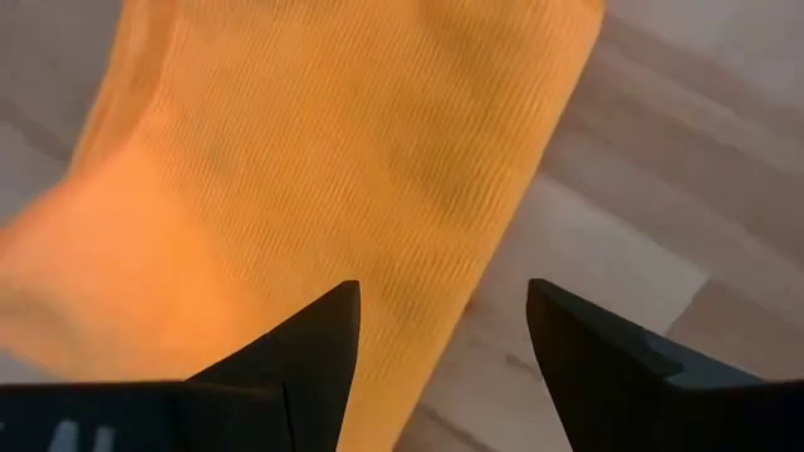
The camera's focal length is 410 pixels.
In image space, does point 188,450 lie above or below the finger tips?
Below.
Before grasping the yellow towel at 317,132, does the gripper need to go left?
Yes.
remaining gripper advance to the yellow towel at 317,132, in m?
0.049
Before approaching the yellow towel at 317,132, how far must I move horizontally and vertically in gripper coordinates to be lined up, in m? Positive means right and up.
[-0.044, 0.037]
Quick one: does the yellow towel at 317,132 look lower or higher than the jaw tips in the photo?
Higher.
